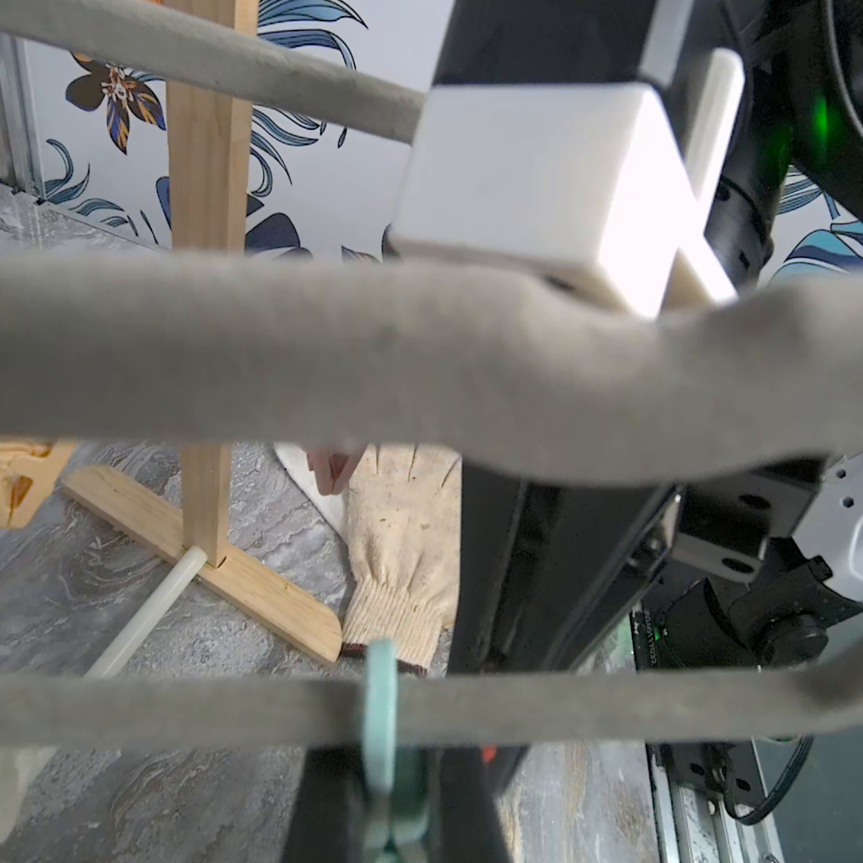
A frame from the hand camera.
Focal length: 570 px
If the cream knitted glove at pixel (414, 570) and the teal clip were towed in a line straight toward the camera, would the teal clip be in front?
yes
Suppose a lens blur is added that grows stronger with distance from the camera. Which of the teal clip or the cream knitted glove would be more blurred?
the cream knitted glove
